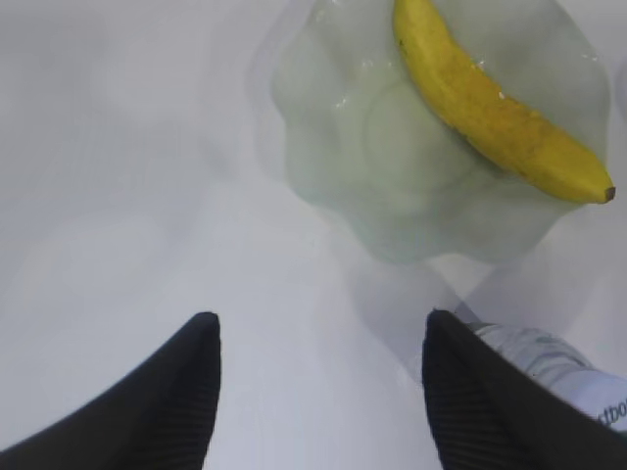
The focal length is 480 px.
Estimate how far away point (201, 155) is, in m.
0.37
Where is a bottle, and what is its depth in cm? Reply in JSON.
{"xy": [580, 376], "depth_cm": 17.3}
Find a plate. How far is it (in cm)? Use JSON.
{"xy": [370, 157], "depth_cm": 35.8}
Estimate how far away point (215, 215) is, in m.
0.36
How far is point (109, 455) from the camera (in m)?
0.06
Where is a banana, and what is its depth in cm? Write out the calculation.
Pixel: (510, 132)
Opposite edges: (394, 20), (588, 202)
Apparent size = sqrt((588 - 394)**2 + (202 - 20)**2) = 266 px
Real size ~ 17.0 cm
Distance = focal length * real size / apparent size = 480 * 17.0 / 266 = 30.7 cm
